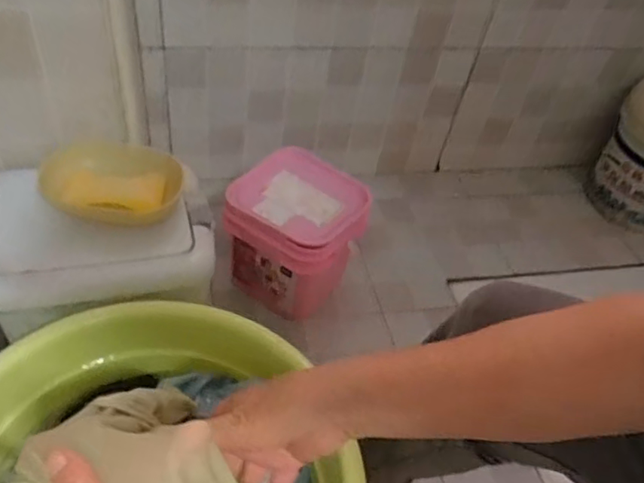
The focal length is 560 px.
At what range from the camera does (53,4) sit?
555 mm

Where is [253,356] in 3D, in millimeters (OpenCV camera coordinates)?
(-71, 119, 560)

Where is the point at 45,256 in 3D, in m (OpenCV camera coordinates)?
(-0.275, 0.016, 0.537)

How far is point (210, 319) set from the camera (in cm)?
54.8

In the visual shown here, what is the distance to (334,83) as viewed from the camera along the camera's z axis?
1.098 metres

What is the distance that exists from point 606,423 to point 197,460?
0.254 metres

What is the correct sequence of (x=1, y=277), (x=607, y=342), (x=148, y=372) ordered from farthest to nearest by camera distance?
(x=148, y=372), (x=1, y=277), (x=607, y=342)

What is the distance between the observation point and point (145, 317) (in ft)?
1.755

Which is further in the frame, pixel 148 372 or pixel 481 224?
pixel 481 224

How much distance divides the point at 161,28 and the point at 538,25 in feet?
2.253

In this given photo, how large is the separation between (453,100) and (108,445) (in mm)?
1061

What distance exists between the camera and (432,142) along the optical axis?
1.238m

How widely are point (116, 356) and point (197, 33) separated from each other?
2.016 feet

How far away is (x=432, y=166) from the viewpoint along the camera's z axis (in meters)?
1.251

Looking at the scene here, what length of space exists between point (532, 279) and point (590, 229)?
7.95 inches

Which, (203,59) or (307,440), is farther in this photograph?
(203,59)

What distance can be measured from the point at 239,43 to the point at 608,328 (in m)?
0.815

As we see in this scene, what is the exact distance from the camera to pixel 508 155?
1.304 meters

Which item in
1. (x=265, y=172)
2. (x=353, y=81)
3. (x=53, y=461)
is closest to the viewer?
(x=53, y=461)

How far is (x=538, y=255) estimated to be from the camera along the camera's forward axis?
1.163m

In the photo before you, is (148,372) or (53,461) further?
(148,372)

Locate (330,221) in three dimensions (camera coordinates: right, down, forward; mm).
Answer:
(10, -29, 872)

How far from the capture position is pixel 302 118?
44.98 inches
